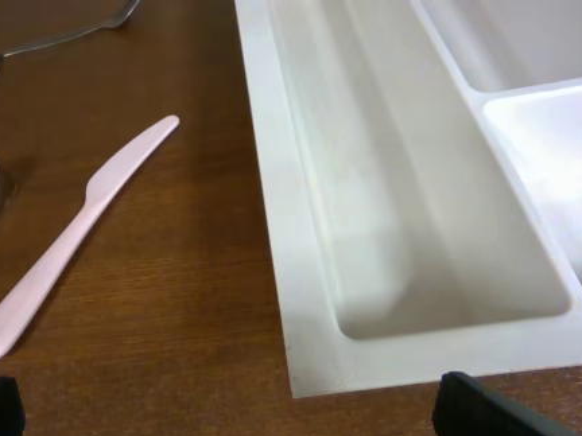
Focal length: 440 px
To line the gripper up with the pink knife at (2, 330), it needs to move 4.5 in to the left.
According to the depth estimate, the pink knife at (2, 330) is 8.5 in from the camera.
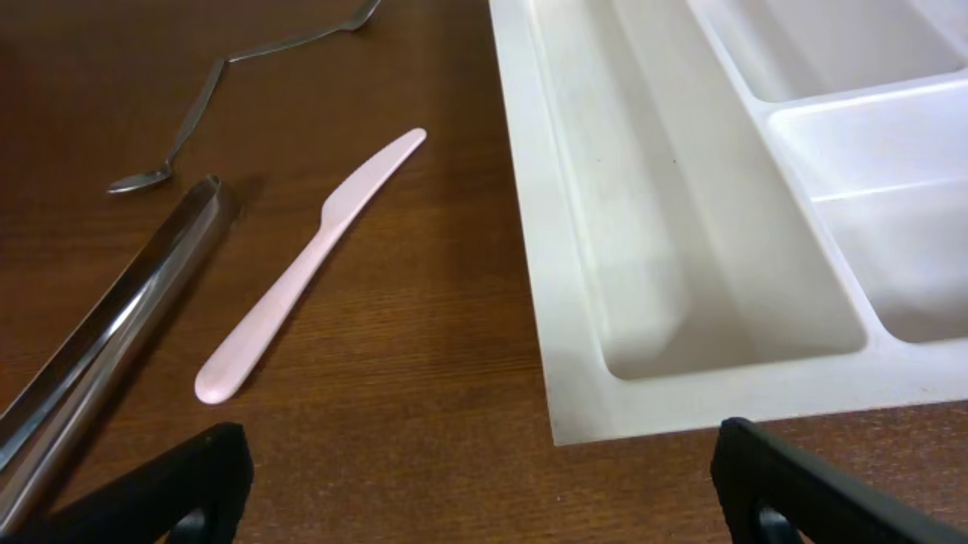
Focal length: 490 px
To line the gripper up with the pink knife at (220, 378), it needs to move 4.6 in to the left.
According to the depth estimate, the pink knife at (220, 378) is 8.4 in from the camera.
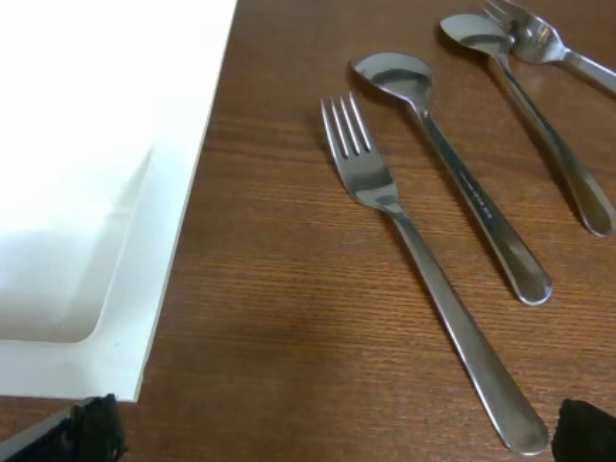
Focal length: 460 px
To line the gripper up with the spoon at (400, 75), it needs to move 1.6 in to the right.
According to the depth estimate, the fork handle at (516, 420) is 7.4 in from the camera.
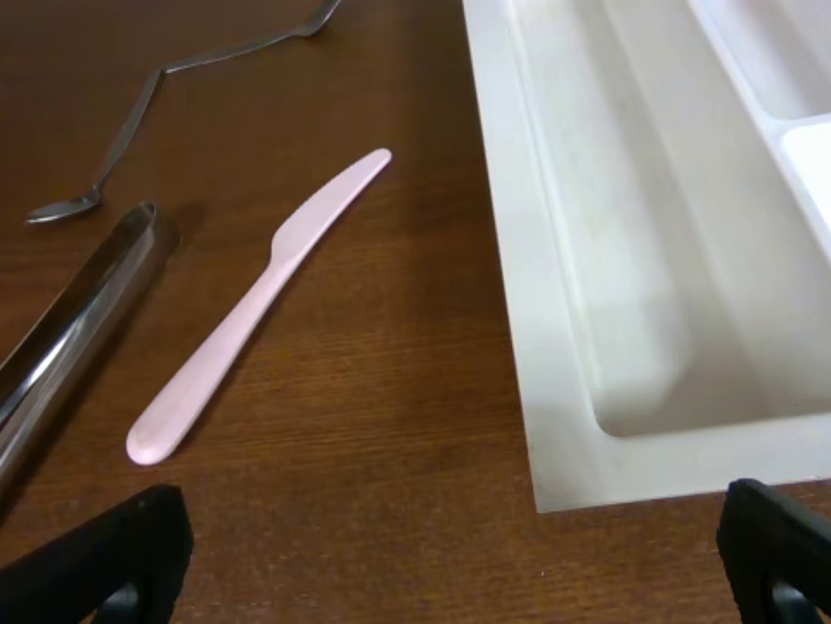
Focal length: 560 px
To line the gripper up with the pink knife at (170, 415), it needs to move 4.4 in to the left.
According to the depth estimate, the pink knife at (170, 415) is 8.6 in from the camera.
